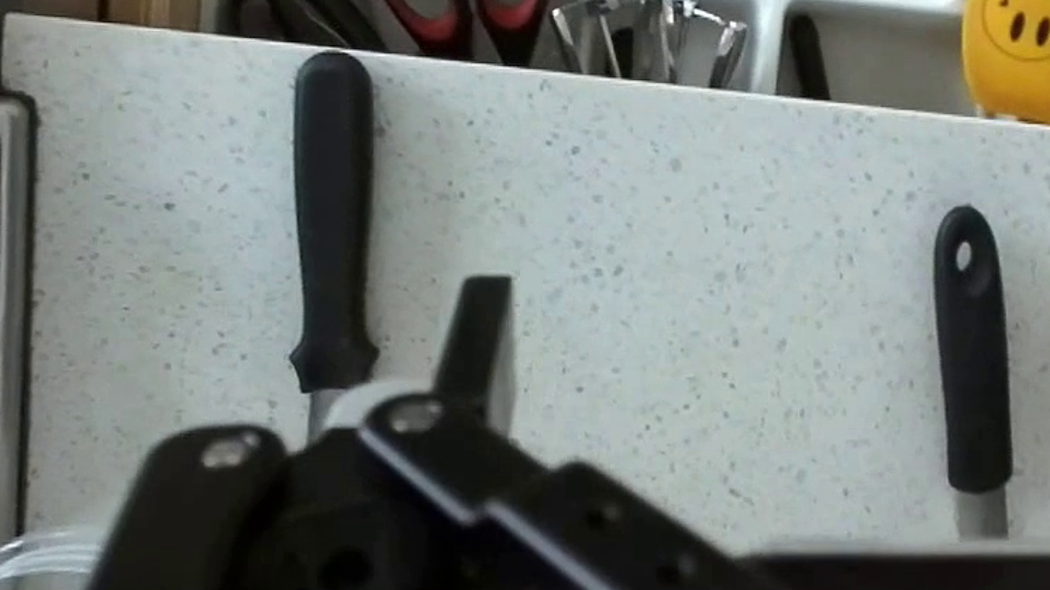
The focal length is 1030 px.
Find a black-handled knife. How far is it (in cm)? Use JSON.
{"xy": [334, 92], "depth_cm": 39.1}
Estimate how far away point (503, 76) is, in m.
0.414
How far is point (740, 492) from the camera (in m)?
0.444
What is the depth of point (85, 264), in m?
0.413
